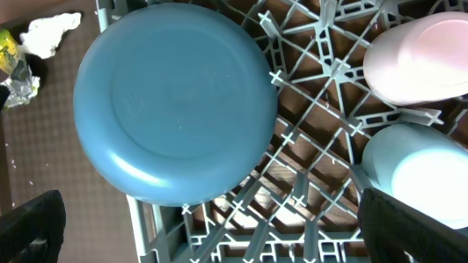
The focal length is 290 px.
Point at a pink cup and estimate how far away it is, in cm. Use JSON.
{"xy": [427, 57], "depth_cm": 19.2}
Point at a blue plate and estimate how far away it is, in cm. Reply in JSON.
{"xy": [177, 101], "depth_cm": 24.5}
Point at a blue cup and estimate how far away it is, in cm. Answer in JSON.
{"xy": [419, 176], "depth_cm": 19.7}
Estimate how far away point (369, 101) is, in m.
0.291
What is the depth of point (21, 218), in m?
0.071
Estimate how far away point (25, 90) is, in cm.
43.6
